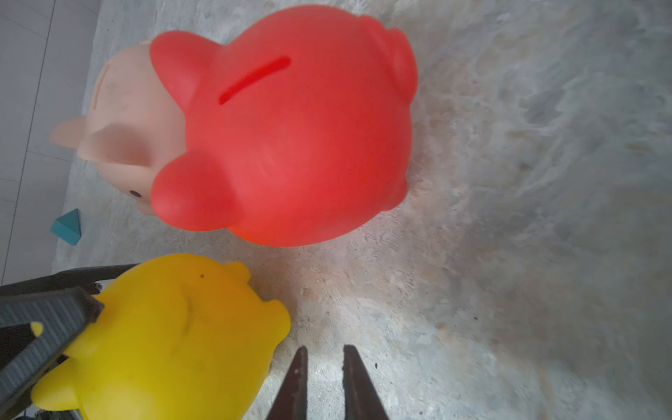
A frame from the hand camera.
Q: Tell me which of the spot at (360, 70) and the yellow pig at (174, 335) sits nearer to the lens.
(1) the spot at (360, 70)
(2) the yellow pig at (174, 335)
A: 1
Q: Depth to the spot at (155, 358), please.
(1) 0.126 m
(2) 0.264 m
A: 1
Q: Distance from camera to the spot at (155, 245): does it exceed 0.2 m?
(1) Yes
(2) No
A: 1
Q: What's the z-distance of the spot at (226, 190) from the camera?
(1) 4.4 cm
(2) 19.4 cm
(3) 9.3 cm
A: 3
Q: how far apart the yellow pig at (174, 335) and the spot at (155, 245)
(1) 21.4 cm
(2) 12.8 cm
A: 1
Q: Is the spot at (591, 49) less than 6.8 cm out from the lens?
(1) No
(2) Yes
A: 1
